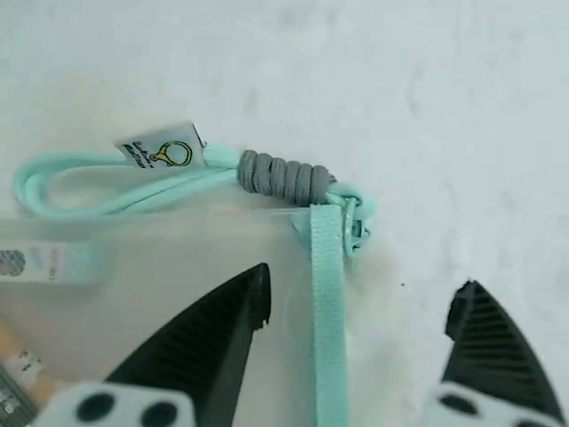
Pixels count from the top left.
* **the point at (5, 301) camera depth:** 7 in.
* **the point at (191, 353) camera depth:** 3 in.
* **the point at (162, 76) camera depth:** 7 in.
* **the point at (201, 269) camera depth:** 6 in.
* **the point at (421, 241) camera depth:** 7 in.
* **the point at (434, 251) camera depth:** 7 in.
